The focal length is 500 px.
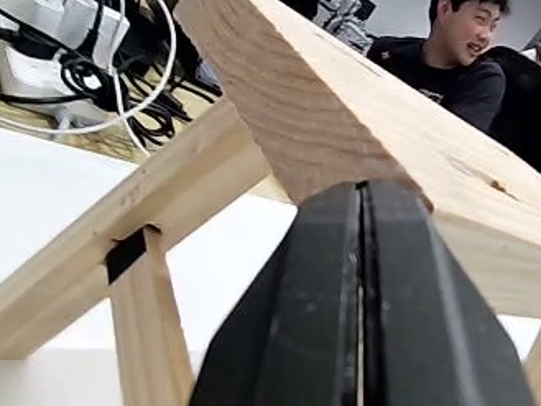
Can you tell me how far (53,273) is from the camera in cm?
23.3

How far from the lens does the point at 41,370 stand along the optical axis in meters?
0.294

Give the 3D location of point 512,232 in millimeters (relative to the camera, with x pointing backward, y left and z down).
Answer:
(-114, -59, 7)

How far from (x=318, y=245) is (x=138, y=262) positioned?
5.56 inches

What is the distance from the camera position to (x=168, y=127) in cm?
64.6

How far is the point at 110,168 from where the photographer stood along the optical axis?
496mm

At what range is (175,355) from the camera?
17.7 cm

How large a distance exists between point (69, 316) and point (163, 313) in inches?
3.75

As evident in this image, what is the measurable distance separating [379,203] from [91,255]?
169 millimetres

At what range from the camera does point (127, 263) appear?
0.205 metres

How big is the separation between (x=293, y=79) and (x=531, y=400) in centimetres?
10.1

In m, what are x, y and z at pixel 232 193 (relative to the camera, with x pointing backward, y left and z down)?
(-0.194, 0.014, -0.004)

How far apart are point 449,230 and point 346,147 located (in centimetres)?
3.0

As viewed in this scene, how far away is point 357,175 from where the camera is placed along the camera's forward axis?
107mm

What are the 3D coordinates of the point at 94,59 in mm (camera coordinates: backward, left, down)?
(-578, 184, -155)

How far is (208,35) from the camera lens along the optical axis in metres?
0.180

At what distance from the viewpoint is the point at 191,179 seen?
190 mm

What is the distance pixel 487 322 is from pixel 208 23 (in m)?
0.153
